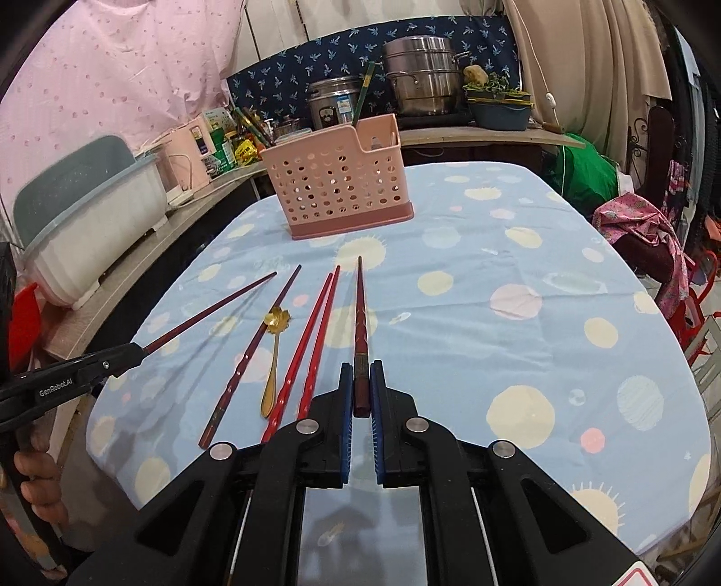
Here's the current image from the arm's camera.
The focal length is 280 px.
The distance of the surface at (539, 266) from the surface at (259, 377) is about 28.6 cm.
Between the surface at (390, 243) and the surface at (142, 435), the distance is 35.4 cm.
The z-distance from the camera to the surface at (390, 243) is 32.7 cm.
